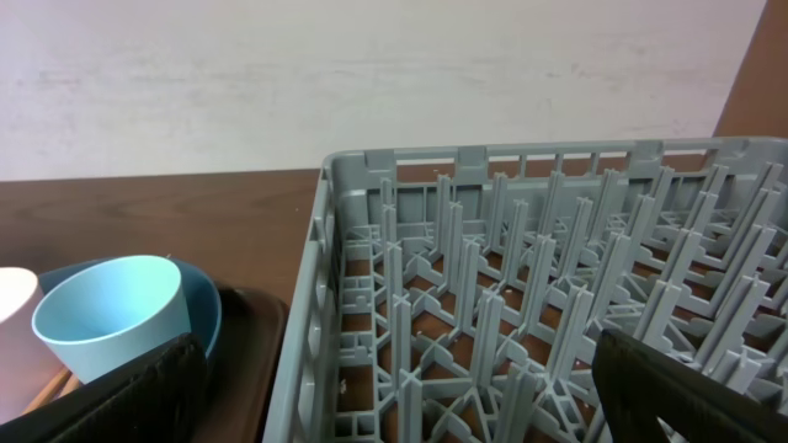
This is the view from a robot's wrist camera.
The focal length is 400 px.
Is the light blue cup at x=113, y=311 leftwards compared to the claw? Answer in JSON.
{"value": true}

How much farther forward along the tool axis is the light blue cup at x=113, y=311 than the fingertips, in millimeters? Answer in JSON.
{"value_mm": 145}

